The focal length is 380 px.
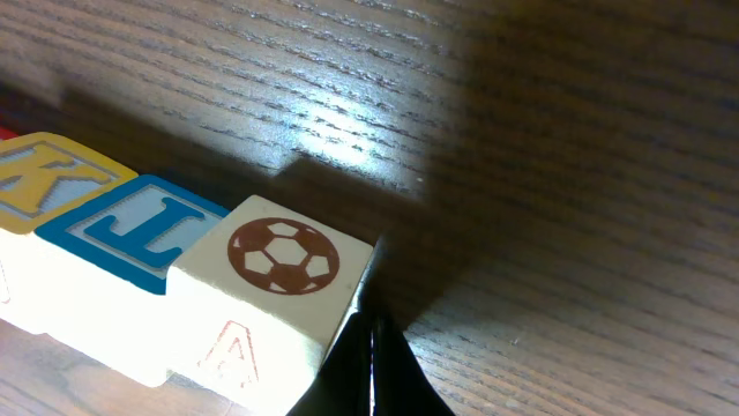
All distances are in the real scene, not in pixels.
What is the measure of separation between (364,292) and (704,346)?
0.072m

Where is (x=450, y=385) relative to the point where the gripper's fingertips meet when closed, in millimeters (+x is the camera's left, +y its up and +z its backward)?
(-23, -13, -4)

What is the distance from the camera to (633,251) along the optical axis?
7.1cm

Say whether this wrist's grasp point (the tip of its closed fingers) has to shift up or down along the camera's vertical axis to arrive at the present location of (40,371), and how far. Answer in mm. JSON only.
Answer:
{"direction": "down", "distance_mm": 38}

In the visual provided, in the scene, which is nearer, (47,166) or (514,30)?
(514,30)

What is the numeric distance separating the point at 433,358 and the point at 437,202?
0.147 feet

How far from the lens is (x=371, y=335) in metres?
0.083

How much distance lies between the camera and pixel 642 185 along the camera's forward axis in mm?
65

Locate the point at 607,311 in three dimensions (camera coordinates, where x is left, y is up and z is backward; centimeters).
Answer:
(-5.1, -2.2, -7.8)

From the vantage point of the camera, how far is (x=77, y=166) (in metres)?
0.088

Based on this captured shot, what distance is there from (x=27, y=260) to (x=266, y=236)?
47mm

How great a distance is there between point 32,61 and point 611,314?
14.2 centimetres

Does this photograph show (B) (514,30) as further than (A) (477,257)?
No

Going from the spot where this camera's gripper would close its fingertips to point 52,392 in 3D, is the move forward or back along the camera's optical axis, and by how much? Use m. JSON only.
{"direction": "forward", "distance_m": 0.076}

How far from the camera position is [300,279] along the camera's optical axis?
0.072m

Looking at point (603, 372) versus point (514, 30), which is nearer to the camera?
point (514, 30)

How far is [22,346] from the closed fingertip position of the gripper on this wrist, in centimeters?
16.1

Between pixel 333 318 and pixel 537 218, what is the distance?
0.044m

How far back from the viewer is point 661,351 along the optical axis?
3.10 inches

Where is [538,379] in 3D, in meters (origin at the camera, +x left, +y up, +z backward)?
(-0.042, -0.042, -0.091)

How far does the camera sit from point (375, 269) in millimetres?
89

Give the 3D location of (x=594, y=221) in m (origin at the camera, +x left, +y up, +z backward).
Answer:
(-0.043, -0.003, -0.070)

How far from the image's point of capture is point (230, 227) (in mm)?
76

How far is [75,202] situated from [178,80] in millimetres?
34

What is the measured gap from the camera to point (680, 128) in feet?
0.197
